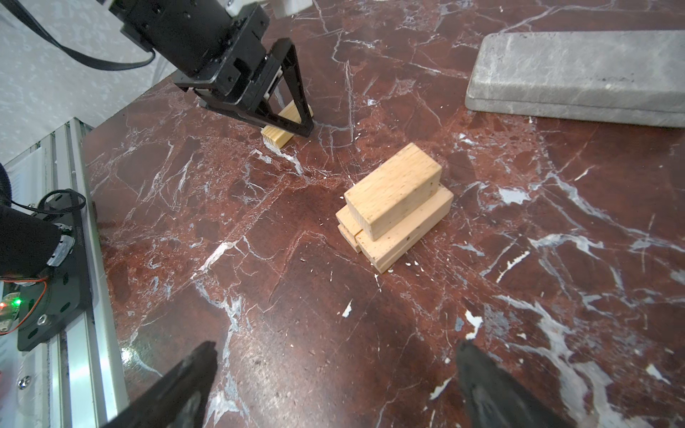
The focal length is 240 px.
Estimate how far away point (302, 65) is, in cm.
35.5
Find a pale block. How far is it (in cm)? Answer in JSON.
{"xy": [391, 192], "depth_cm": 15.7}
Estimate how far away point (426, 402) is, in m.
0.151
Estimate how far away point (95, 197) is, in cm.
33.5
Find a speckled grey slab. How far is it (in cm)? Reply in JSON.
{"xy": [603, 76], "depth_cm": 18.4}
